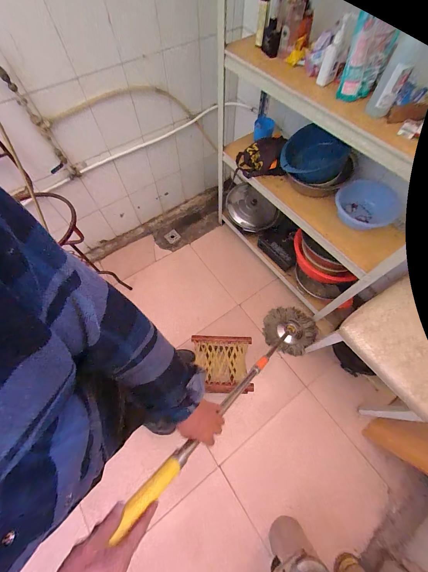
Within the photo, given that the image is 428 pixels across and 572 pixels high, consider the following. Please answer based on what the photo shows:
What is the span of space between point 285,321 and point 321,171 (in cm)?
80.4

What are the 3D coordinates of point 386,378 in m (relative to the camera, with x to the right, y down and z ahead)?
(0.635, 0.340, 0.820)

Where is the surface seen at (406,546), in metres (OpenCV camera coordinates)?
(0.767, 1.037, 0.889)

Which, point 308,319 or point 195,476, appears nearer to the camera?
point 195,476

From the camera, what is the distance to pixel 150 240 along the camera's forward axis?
1645mm

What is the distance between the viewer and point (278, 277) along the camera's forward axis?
138.5cm

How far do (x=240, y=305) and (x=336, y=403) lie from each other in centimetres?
73.3

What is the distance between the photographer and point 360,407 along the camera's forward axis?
3.768ft

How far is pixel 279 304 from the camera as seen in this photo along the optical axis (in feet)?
4.586

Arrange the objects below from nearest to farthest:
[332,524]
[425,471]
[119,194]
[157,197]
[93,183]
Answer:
[425,471] → [332,524] → [93,183] → [119,194] → [157,197]

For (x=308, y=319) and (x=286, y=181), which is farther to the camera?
(x=308, y=319)

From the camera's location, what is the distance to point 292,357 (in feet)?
4.215

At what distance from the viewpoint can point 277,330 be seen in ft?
4.297

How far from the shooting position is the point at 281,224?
132.3 cm

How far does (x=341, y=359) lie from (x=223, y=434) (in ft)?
2.398

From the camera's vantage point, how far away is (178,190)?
160.6 centimetres

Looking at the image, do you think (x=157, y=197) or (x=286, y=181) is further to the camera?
(x=157, y=197)

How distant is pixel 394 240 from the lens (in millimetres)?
856

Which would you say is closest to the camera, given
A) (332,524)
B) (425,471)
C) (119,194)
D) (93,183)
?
(425,471)

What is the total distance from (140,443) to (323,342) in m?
0.957

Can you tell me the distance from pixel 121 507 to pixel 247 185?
1.458 m

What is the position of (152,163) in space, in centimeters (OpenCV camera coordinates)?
(-38.5, -76.9, 140.3)

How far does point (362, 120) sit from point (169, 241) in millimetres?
1258
